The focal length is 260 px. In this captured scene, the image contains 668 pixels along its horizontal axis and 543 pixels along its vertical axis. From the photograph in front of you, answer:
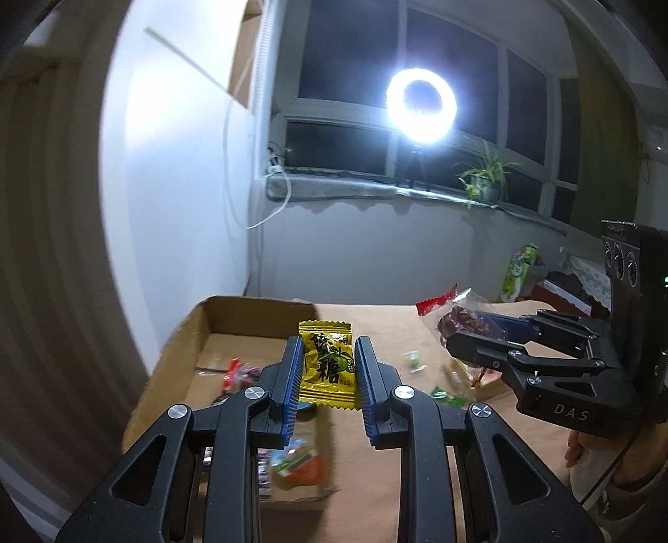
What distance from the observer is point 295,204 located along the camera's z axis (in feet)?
2.55

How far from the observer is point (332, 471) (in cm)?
18.9

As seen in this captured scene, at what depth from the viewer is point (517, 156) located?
4.748ft

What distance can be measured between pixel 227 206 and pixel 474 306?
497mm

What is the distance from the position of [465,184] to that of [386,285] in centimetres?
47.5

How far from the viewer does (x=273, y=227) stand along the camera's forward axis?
0.80 metres

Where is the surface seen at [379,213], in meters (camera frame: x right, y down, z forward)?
(0.170, -0.214, 0.819)

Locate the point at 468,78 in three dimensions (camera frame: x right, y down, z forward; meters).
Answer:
(0.996, -1.414, 1.197)

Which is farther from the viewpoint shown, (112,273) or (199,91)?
(199,91)

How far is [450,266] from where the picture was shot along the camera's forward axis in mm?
930

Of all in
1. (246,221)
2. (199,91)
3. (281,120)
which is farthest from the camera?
(281,120)

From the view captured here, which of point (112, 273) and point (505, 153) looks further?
point (505, 153)

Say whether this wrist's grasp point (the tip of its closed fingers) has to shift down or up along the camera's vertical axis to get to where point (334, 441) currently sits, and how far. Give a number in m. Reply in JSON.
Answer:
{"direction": "down", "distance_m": 0.131}

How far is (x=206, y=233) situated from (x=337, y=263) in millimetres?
542

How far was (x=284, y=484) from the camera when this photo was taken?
0.552 ft

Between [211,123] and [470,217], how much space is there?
904 mm

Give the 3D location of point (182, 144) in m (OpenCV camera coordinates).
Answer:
(-0.180, -0.165, 0.248)

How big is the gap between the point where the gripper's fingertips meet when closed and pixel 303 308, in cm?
21.7

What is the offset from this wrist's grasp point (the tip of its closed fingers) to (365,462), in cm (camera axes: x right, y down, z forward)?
(3.6, 14.3, 6.9)

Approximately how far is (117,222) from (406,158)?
64.40 inches

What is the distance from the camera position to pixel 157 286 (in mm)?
226

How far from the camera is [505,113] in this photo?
4.252 feet

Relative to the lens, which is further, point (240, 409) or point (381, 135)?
point (381, 135)

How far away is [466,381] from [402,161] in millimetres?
1512

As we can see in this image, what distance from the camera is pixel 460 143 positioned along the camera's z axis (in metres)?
1.41

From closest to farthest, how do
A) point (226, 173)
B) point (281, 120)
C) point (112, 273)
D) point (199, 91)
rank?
point (112, 273)
point (199, 91)
point (226, 173)
point (281, 120)

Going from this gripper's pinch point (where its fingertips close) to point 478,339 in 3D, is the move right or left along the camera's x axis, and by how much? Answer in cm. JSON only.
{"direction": "right", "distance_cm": 9.3}
